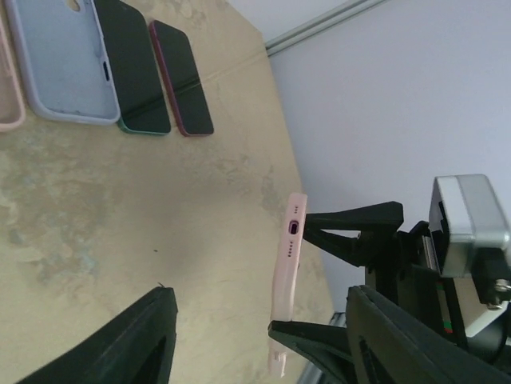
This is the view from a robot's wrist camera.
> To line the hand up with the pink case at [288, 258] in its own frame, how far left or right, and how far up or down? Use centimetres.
Right: 1.7 cm, then down: 4.0 cm.
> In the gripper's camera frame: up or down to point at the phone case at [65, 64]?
Up.
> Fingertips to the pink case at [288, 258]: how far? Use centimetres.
8.8 cm.
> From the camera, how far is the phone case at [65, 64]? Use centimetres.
26.1 cm.
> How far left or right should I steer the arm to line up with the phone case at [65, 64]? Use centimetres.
Left: 16.5 cm.
